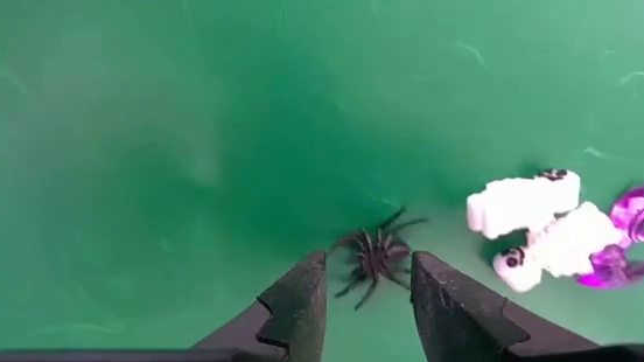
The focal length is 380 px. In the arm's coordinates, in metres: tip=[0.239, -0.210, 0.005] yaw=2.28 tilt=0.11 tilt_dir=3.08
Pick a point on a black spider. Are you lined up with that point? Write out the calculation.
Black spider: pixel (373, 252)
Where the gripper would land: (372, 256)
Gap right in the picture ~ 0.001 m
Gap up in the picture ~ 0.002 m
Picture right, in the arm's axes = (cos(yaw), sin(yaw)) = (cos(2.28), sin(2.28)) = (-0.651, 0.759)
Picture up, in the arm's axes = (-sin(yaw), cos(yaw)) = (-0.759, -0.651)
Move = gap right * picture right + gap up * picture up = 0.001 * (-0.651, 0.759) + 0.002 * (-0.759, -0.651) = (-0.002, -0.001) m
Goal = tip + move = (0.239, -0.210) + (-0.002, -0.001) = (0.237, -0.211) m
Distance to move = sqrt((-0.002)**2 + (-0.001)**2) = 0.002 m
Lined up (within 0.02 m)? 0.002 < 0.02, so yes
